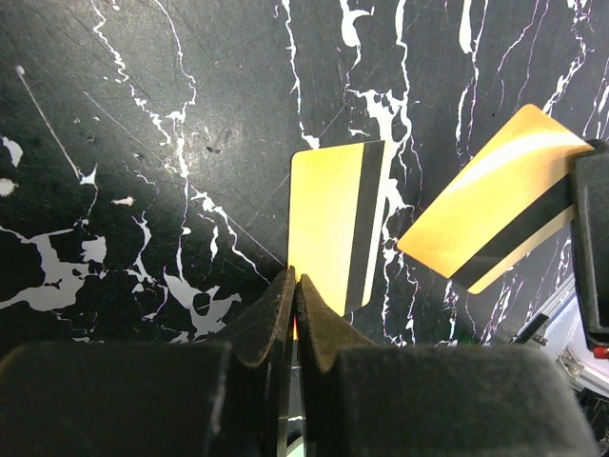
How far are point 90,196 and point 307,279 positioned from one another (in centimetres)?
7.3

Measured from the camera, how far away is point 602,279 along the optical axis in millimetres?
163

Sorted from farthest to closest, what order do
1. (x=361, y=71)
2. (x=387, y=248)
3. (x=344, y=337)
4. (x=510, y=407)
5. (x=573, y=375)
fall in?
(x=573, y=375) > (x=387, y=248) > (x=361, y=71) > (x=344, y=337) > (x=510, y=407)

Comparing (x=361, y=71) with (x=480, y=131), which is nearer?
(x=361, y=71)

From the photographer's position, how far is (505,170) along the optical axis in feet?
0.527

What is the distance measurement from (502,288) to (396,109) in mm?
240

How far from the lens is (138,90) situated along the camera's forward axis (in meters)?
0.092

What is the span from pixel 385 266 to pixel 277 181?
3.53 inches

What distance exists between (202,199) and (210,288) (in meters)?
0.033

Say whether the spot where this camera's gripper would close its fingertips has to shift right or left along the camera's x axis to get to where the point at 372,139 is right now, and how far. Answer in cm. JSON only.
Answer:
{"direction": "right", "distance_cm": 3.2}

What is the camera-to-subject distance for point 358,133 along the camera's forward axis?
144 mm

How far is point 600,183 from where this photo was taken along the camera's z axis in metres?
0.147

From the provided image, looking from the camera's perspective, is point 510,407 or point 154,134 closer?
point 510,407

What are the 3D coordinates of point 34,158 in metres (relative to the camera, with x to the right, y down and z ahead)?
(-0.060, -0.017, 0.085)

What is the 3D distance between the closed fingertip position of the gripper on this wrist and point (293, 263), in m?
0.006

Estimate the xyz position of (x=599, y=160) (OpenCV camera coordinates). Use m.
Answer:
(0.118, -0.028, 0.144)

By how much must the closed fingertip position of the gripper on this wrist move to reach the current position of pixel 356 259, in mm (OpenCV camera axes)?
(29, -6, 25)

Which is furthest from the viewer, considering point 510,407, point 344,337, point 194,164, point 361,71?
point 361,71

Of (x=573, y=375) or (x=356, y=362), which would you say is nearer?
(x=356, y=362)

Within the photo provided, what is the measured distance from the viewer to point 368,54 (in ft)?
0.436

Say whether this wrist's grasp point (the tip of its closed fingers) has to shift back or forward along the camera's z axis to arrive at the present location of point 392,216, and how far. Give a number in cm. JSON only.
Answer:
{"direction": "forward", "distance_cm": 3.1}

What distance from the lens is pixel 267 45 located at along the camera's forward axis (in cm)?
10.9

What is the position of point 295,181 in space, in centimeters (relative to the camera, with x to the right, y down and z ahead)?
(-0.1, -1.8, 13.5)

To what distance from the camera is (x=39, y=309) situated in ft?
0.320

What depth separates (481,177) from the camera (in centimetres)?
16.4

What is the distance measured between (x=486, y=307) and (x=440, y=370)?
1.069 ft

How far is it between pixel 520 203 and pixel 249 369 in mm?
166
